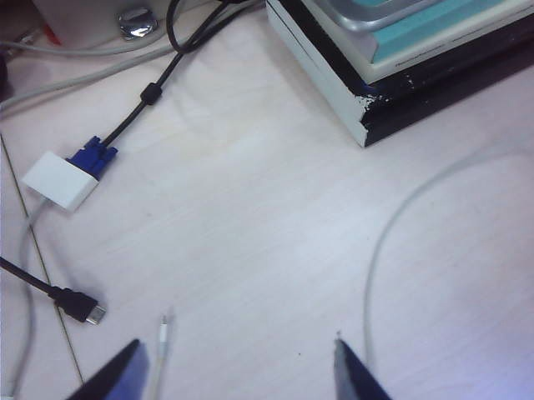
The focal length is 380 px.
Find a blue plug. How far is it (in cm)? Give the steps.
Location: (93, 157)
Endpoints: (82, 170), (99, 143)
Size in the image = √((99 - 82)² + (170 - 143)²) = 32 px
True size ≈ 3.3 cm
Depth = focal length · true size / size in the image = 380 · 3.3 / 32 = 39.2 cm
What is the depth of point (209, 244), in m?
0.35
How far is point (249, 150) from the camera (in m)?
0.39
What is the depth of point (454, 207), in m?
0.36
